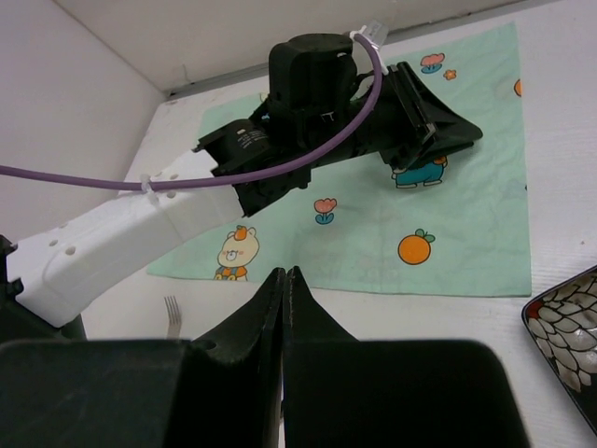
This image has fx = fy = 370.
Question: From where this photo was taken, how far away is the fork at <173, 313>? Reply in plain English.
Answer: Looks like 56.1 centimetres.

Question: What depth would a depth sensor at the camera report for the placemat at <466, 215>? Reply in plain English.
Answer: The depth is 39.6 centimetres.

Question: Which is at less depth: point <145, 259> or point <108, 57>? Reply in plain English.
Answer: That would be point <145, 259>.

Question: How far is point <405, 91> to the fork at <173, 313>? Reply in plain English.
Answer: About 44.5 centimetres.

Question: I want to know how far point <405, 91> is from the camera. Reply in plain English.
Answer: It's roughly 37.7 centimetres from the lens.

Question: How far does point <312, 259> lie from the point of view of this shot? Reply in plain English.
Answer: 47.3 centimetres, roughly.

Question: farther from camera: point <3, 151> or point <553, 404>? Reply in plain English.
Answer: The more distant is point <3, 151>.

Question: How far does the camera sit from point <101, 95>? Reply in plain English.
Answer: 79.4 centimetres, roughly.

